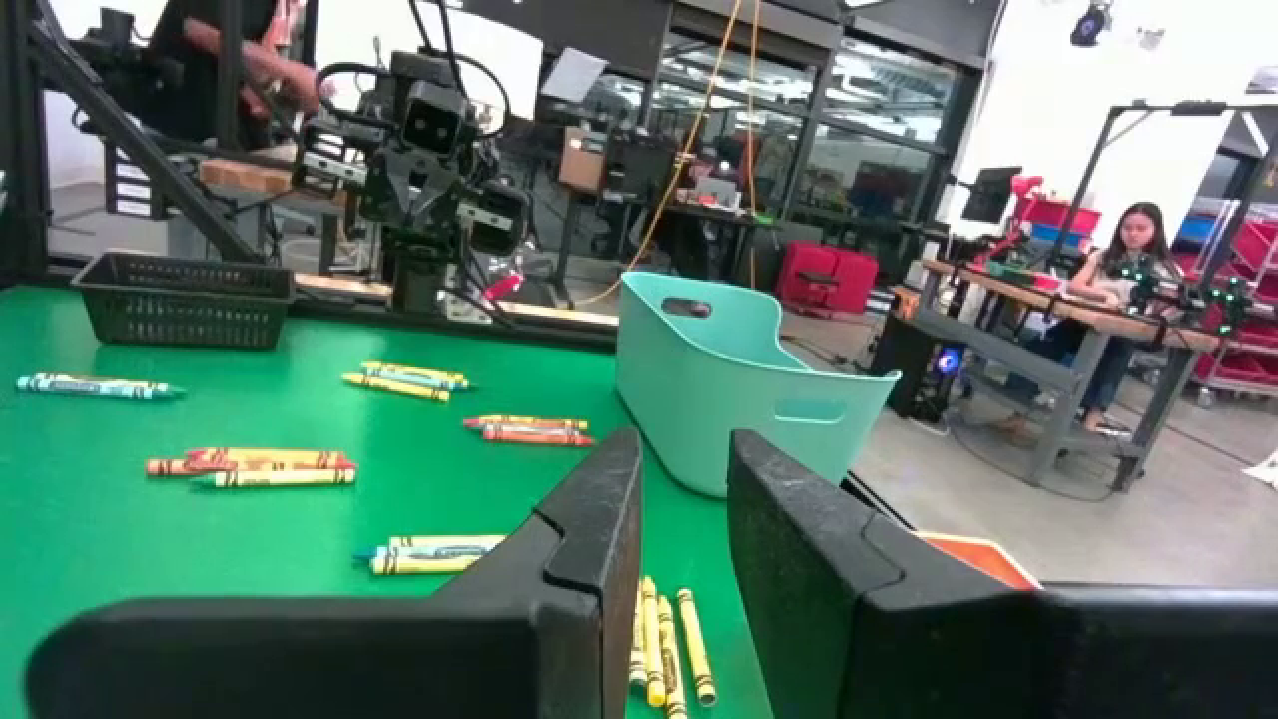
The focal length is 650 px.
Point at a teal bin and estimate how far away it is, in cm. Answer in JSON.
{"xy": [711, 380], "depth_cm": 46.2}
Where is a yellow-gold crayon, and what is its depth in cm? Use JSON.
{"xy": [671, 678], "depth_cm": 31.6}
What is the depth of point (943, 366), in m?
3.55
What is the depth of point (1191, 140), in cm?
406.9
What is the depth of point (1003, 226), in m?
3.86
